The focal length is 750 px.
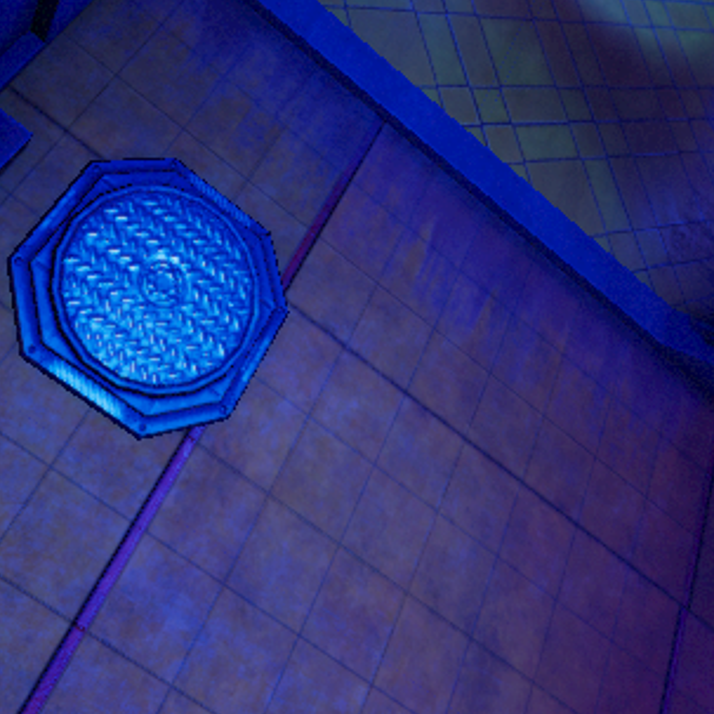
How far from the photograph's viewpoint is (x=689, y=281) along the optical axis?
9.06 m

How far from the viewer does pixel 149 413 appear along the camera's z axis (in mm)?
5462

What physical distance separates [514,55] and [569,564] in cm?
524

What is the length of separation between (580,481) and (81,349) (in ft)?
15.9

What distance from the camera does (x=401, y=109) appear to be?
7.22m

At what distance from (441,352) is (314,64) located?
117 inches

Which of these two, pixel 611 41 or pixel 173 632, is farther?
pixel 611 41

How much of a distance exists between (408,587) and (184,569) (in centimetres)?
190

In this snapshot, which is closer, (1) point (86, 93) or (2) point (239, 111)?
(1) point (86, 93)

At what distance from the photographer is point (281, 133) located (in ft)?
21.6

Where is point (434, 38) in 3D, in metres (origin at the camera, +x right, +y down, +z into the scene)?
(0.82, -3.39, 7.67)

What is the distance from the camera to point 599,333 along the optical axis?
8261 mm

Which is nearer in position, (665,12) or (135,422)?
(135,422)

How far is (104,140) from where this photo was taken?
223 inches

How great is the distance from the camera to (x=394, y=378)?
22.2 feet

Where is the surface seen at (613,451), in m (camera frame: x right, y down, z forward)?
(2.45, 0.82, 8.03)

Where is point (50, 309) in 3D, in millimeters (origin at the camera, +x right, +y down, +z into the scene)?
(-2192, -349, 5172)

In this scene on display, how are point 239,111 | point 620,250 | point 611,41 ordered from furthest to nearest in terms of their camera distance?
1. point 611,41
2. point 620,250
3. point 239,111

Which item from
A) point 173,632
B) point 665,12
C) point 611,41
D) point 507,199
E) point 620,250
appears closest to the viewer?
point 173,632

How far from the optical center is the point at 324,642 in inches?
238

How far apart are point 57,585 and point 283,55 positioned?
4.80 m

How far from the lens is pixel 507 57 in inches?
323

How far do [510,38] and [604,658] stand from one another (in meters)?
6.21
